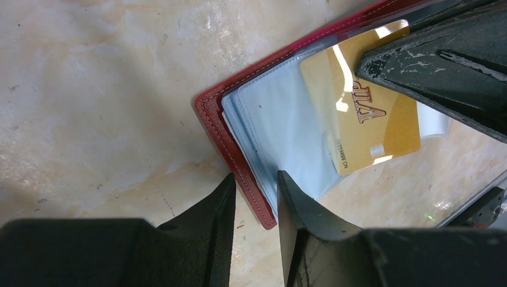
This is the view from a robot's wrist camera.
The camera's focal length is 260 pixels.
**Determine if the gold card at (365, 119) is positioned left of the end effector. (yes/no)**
No

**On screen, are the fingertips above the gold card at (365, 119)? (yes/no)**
No

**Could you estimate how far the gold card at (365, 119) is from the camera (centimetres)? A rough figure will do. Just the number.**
15

